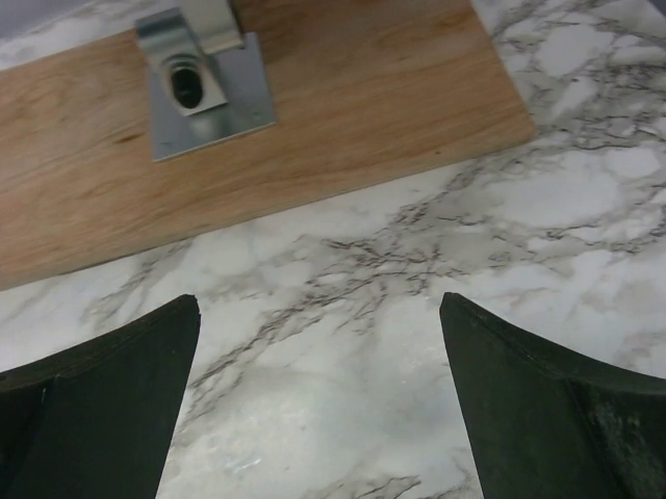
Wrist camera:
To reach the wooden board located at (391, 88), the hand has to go right.
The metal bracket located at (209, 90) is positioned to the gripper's left.
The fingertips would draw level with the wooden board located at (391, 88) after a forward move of 205 millimeters.
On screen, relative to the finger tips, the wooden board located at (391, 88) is higher.
